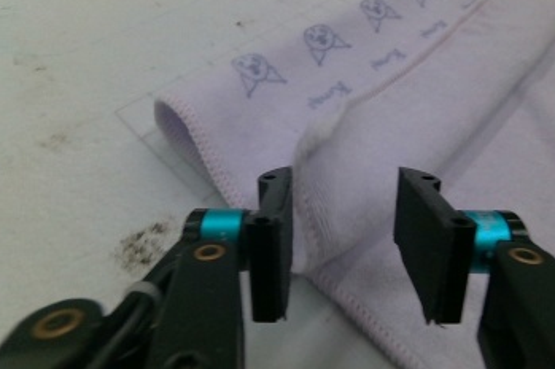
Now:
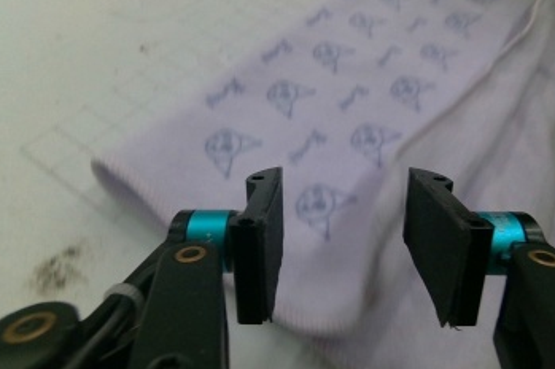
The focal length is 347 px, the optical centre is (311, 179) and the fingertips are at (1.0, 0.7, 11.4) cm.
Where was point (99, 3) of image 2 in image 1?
out of view
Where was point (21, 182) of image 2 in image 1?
[113, 146]
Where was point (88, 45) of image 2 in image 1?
[185, 15]
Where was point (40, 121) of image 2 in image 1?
[135, 86]
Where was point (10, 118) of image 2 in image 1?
[106, 79]
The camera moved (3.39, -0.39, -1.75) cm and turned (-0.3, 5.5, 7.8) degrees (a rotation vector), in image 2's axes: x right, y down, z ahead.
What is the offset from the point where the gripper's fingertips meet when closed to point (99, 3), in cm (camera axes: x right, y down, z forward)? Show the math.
In image 1: out of view, so can't triangulate
Depth by eye ≈ 26.0 cm
Right of the camera ≈ -16.2 cm
Down from the camera ≈ -13.4 cm
Offset = (right, down, depth) - fingertips = (-16.2, -13.4, 26.0) - (1.0, 0.7, 11.4) = (-17.2, -14.1, 14.6) cm
Between the fingers? no
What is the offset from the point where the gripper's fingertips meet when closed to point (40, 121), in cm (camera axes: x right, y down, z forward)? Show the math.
In image 1: (135, 86)
Lens distortion: small
With the camera's turn undone = (135, 86) rotated by (0.3, -5.5, -7.8) degrees = (79, 107)
Disparity in x = 79 - 40 = 39 px
Pixels from centre = 79 - 311 = -232 px
Depth = (focal length * move right - pixels from centre * move ahead) / disparity = (347 * 3.39 - (-232) * (-1.75)) / 39 = (1176.33 - 406) / 39 = 770.33 / 39 = 19.8 cm
Right of the camera ≈ -15.7 cm
Down from the camera ≈ -3.4 cm
Offset = (right, down, depth) - fingertips = (-15.7, -3.4, 19.8) - (1.0, 0.7, 11.4) = (-16.7, -4.1, 8.4) cm
Between the fingers? no
